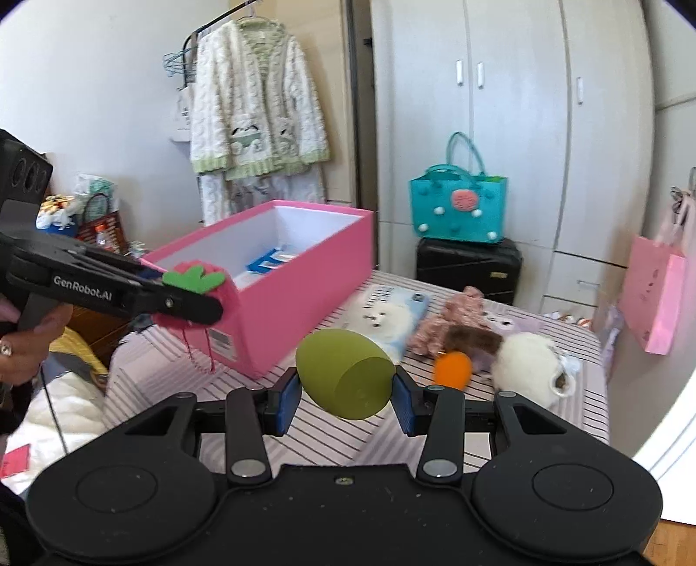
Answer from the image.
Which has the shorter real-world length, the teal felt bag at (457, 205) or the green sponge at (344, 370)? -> the green sponge
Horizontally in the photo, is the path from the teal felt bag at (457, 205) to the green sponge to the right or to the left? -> left
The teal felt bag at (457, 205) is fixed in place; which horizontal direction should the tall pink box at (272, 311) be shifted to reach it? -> right
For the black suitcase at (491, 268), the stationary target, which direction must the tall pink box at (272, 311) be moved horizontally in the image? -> right
